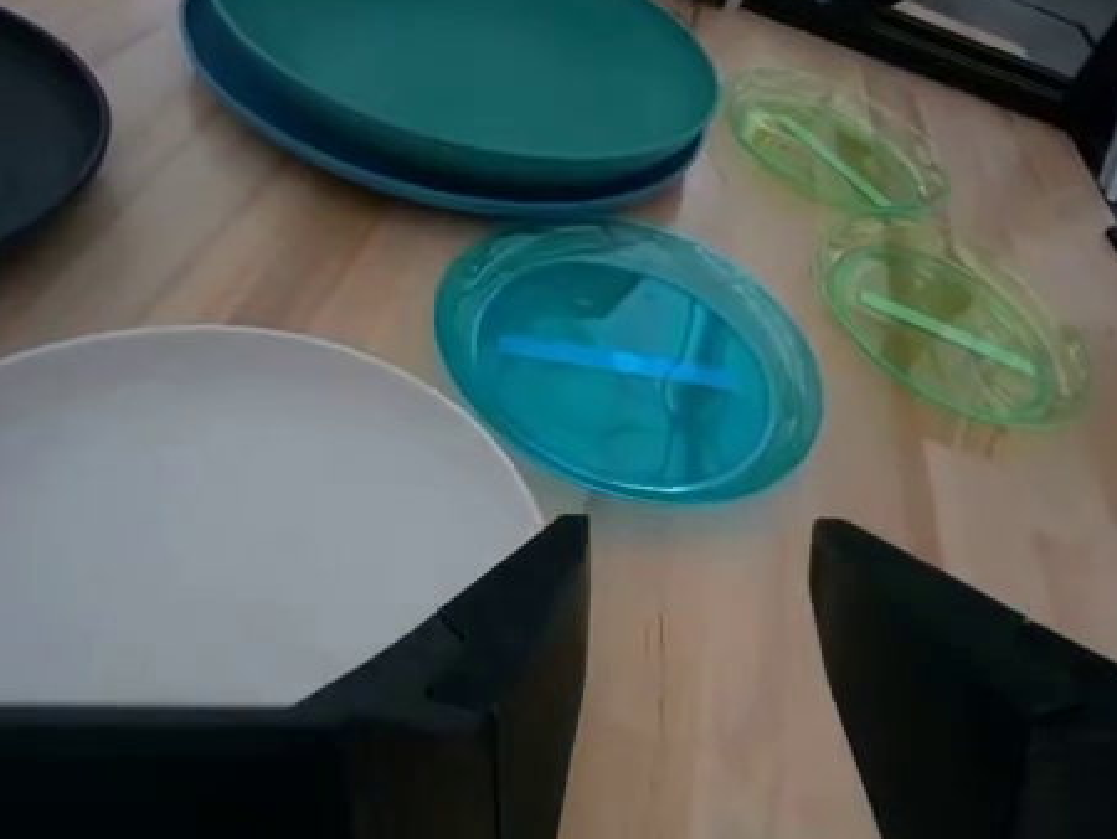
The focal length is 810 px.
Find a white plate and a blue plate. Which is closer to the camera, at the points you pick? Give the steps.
White plate: at (167, 515), depth ≈ 22.3 cm
Blue plate: at (629, 361), depth ≈ 32.7 cm
Compare the depths: 22.3 < 32.7
Closer to the camera: white plate
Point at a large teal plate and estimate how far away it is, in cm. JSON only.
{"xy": [520, 78], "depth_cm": 44.5}
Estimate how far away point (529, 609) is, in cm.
7.6
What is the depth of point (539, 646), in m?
0.07
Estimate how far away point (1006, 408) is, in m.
0.39
